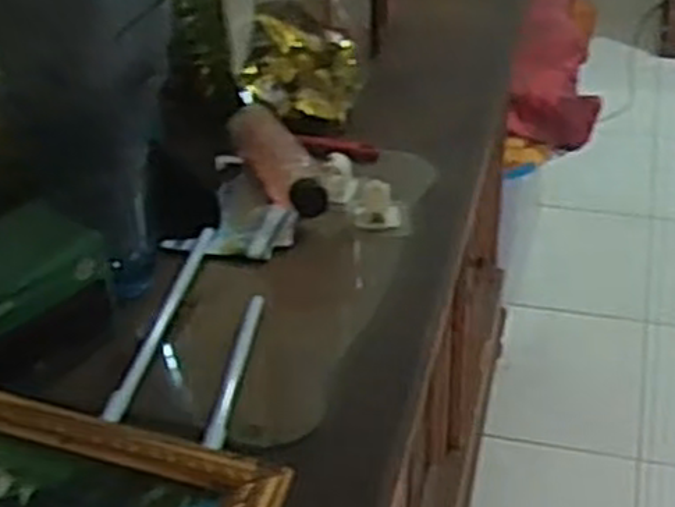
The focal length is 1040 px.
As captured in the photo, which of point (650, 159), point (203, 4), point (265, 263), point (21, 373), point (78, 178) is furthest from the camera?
point (650, 159)

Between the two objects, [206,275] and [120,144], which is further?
[206,275]

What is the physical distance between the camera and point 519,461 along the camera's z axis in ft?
5.961

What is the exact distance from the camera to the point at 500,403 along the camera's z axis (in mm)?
1932

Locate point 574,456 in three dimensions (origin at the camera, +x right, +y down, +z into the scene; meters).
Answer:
(0.424, 0.363, 1.848)

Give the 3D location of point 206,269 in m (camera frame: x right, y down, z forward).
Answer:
(-0.108, 0.013, 0.861)

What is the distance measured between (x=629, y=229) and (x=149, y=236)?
5.948ft

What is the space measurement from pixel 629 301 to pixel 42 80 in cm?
172.3

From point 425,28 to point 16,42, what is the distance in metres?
0.616

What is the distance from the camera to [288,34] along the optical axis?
3.652 ft

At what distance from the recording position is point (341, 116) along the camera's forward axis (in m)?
1.061

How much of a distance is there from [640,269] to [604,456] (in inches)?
22.79

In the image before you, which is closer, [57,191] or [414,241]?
[57,191]

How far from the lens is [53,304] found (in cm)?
72.7

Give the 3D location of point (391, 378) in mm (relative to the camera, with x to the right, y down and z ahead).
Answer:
(40, 92, 763)

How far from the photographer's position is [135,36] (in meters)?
0.697

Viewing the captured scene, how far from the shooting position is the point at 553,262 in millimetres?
2301

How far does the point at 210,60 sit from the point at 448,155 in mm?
251

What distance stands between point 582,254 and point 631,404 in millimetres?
451

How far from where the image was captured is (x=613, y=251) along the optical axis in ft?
7.707

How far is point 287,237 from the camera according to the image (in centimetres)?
90.2

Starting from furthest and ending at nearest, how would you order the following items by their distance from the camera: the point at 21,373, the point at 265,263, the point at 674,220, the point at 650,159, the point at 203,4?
the point at 650,159 → the point at 674,220 → the point at 203,4 → the point at 265,263 → the point at 21,373

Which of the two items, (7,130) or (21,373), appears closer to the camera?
(21,373)
